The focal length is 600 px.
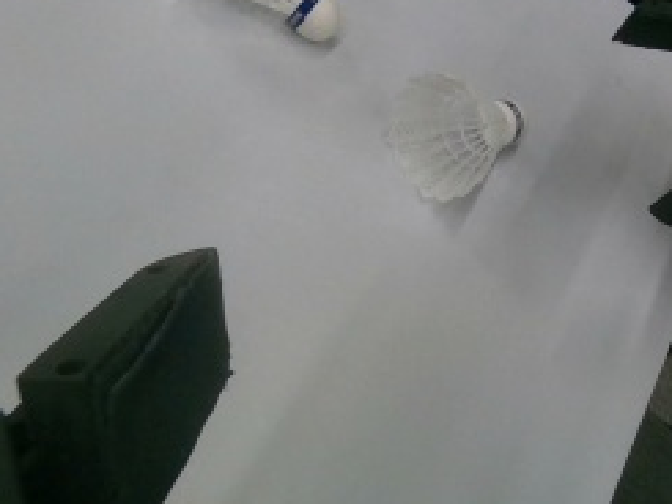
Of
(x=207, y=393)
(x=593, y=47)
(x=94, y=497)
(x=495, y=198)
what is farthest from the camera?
(x=593, y=47)

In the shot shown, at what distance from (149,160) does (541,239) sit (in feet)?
0.68

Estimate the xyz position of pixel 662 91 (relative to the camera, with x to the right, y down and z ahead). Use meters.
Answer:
(0.235, -0.116, 0.404)

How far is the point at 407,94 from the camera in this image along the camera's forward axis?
0.31m

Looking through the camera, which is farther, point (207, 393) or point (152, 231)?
point (152, 231)

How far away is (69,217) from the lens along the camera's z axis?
0.26 meters

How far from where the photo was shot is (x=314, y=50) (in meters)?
0.33

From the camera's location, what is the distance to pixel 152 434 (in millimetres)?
75

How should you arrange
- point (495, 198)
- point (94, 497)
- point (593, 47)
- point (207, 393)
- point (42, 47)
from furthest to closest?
point (593, 47) → point (495, 198) → point (42, 47) → point (207, 393) → point (94, 497)

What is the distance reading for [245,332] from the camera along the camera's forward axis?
0.26 m

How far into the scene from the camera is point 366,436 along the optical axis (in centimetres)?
25.5

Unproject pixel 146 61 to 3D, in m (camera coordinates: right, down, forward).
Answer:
(-0.089, -0.091, 0.293)

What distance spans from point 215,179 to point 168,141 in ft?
0.09

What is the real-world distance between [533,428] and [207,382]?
0.23 metres

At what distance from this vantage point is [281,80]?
1.021ft

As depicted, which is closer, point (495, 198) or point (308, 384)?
point (308, 384)

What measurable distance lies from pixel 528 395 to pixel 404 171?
0.428ft

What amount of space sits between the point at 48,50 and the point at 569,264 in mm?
280

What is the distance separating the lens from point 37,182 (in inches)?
10.12

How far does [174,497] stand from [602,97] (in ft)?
1.13

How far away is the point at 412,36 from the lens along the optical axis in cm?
35.1

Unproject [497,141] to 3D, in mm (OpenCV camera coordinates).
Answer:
(86, -59, 306)

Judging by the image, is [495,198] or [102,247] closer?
[102,247]
